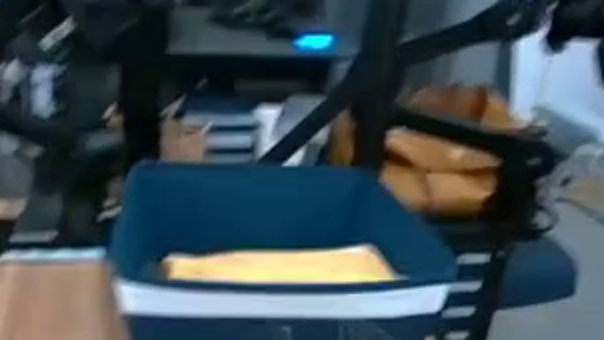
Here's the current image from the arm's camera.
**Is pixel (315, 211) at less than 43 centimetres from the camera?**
No

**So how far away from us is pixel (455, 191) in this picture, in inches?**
44.7

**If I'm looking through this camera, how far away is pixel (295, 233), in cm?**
77.8

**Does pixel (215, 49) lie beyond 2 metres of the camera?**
No

